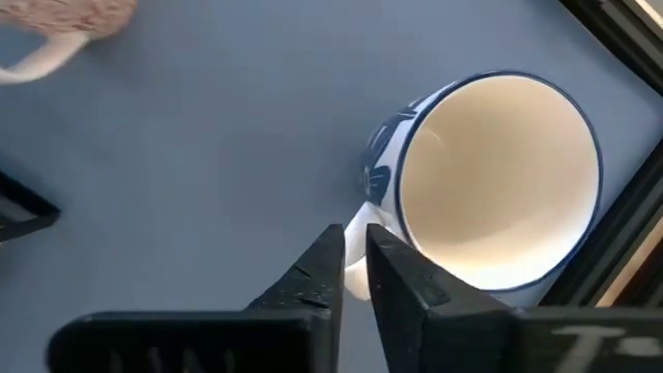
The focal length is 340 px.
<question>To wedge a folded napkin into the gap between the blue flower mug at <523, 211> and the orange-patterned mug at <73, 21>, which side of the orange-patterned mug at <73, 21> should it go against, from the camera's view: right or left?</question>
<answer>right</answer>
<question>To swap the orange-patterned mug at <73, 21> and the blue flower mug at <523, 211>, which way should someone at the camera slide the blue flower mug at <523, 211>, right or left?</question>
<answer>left</answer>
